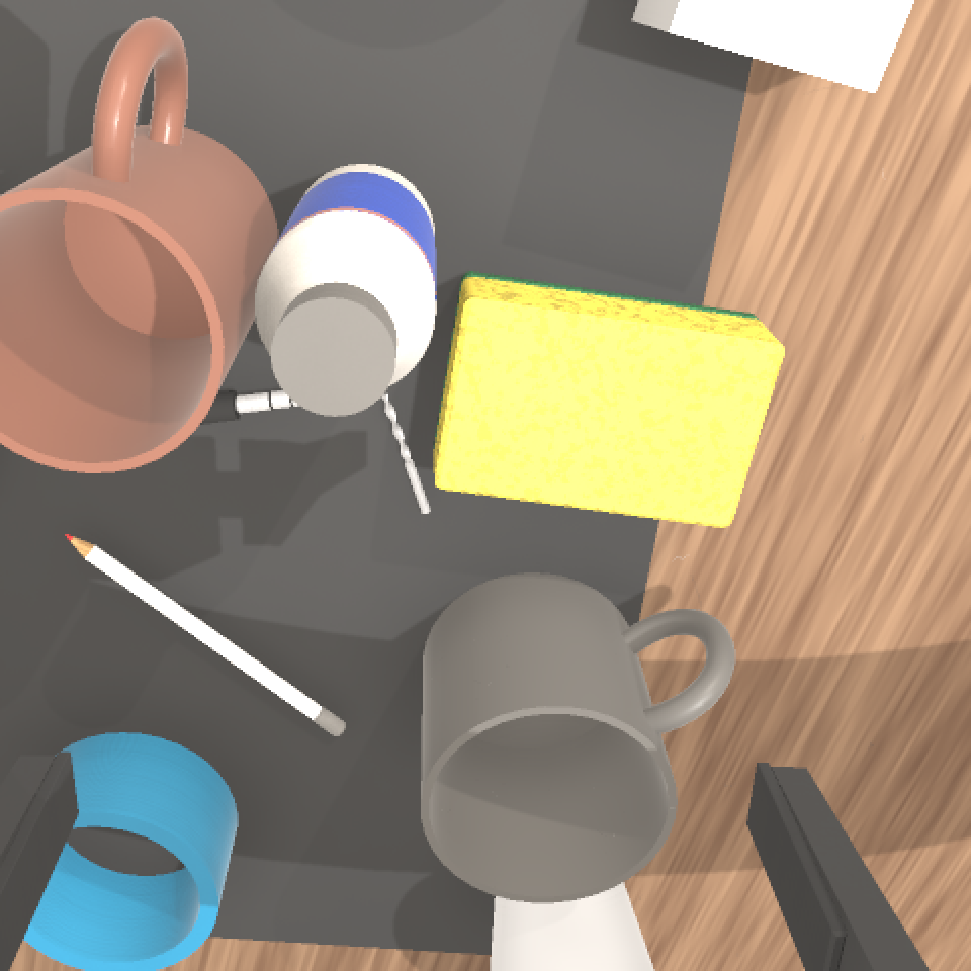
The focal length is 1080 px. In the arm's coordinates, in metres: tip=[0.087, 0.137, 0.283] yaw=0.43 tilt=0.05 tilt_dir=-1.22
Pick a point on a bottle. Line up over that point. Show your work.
Bottle: pixel (348, 290)
Going straight down, the gripper lands at: (425, 322)
Gap right in the picture ~ -0.018 m
Gap up in the picture ~ 0.045 m
Picture right, in the arm's axes = (cos(yaw), sin(yaw)) = (cos(0.43), sin(0.43)) = (0.909, 0.417)
Picture up, in the arm's axes = (-sin(yaw), cos(yaw)) = (-0.417, 0.909)
Move = gap right * picture right + gap up * picture up = -0.018 * (0.909, 0.417) + 0.045 * (-0.417, 0.909) = (-0.035, 0.033) m
Goal = tip + move = (0.087, 0.137) + (-0.035, 0.033) = (0.052, 0.170) m
Length of the move = sqrt((-0.035)**2 + 0.033**2) = 0.048 m
Lined up to begin with (within 0.02 m)? 0.048 >= 0.02, so no
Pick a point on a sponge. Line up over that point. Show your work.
Sponge: pixel (601, 399)
Going straight down, the gripper lands at: (425, 322)
Gap right in the picture ~ 0.060 m
Gap up in the picture ~ -0.013 m
Picture right, in the arm's axes = (cos(yaw), sin(yaw)) = (cos(0.43), sin(0.43)) = (0.909, 0.417)
Picture up, in the arm's axes = (-sin(yaw), cos(yaw)) = (-0.417, 0.909)
Move = gap right * picture right + gap up * picture up = 0.060 * (0.909, 0.417) + (-0.013) * (-0.417, 0.909) = (0.060, 0.013) m
Goal = tip + move = (0.087, 0.137) + (0.060, 0.013) = (0.147, 0.150) m
Length of the move = sqrt(0.060**2 + 0.013**2) = 0.061 m
Lined up to begin with (within 0.02 m)? 0.061 >= 0.02, so no
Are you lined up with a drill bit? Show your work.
Drill bit: pixel (407, 458)
Going straight down, the gripper lands at: (425, 322)
Gap right in the picture ~ -0.005 m
Gap up in the picture ~ -0.052 m
Picture right, in the arm's axes = (cos(yaw), sin(yaw)) = (cos(0.43), sin(0.43)) = (0.909, 0.417)
Picture up, in the arm's axes = (-sin(yaw), cos(yaw)) = (-0.417, 0.909)
Move = gap right * picture right + gap up * picture up = -0.005 * (0.909, 0.417) + (-0.052) * (-0.417, 0.909) = (0.017, -0.049) m
Goal = tip + move = (0.087, 0.137) + (0.017, -0.049) = (0.104, 0.088) m
Length of the move = sqrt(0.017**2 + (-0.049)**2) = 0.052 m
Lined up (within 0.02 m)? 0.052 >= 0.02, so no
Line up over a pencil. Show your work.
Pencil: pixel (209, 636)
Going straight down, the gripper lands at: (425, 322)
Gap right in the picture ~ -0.083 m
Gap up in the picture ~ -0.131 m
Picture right, in the arm's axes = (cos(yaw), sin(yaw)) = (cos(0.43), sin(0.43)) = (0.909, 0.417)
Picture up, in the arm's axes = (-sin(yaw), cos(yaw)) = (-0.417, 0.909)
Move = gap right * picture right + gap up * picture up = -0.083 * (0.909, 0.417) + (-0.131) * (-0.417, 0.909) = (-0.021, -0.154) m
Goal = tip + move = (0.087, 0.137) + (-0.021, -0.154) = (0.066, -0.017) m
Length of the move = sqrt((-0.021)**2 + (-0.154)**2) = 0.155 m
Lined up to begin with (within 0.02 m)? 0.155 >= 0.02, so no
